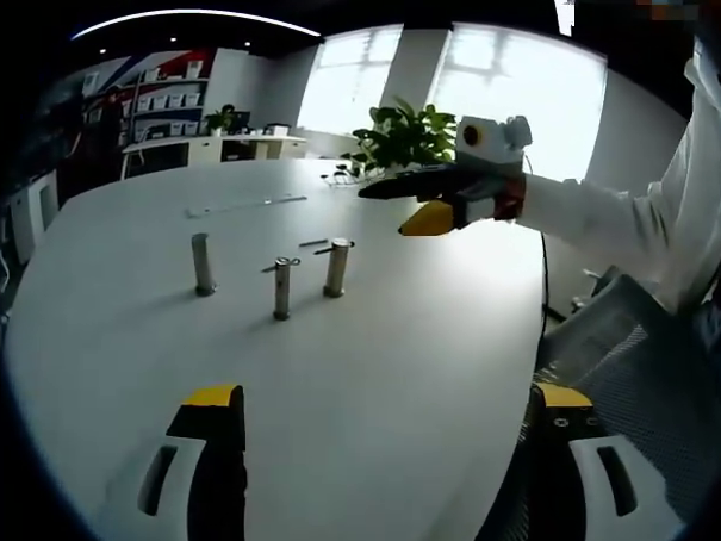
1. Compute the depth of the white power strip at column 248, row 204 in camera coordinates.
49.7 cm
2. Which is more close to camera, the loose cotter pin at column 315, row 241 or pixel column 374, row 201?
the loose cotter pin at column 315, row 241
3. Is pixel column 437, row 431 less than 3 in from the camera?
no
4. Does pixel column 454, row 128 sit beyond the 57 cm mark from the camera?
yes
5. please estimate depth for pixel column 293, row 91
360.7 cm
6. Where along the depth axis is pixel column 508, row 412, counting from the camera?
18.2 cm
